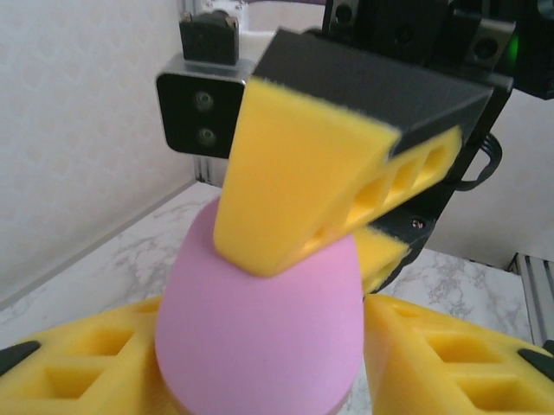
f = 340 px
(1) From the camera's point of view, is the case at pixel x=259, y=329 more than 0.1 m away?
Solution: No.
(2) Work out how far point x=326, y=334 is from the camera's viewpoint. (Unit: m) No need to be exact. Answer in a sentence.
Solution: From where the picture was taken, point x=326, y=334 is about 0.06 m away.
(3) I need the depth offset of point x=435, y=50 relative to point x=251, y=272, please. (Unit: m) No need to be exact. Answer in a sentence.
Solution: Point x=435, y=50 is more remote from the camera than point x=251, y=272 by 0.03 m.
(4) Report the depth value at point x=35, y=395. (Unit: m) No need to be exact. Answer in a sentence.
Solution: The depth of point x=35, y=395 is 0.05 m.
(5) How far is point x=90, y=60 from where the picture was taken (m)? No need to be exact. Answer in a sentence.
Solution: Point x=90, y=60 has a depth from the camera of 0.54 m.
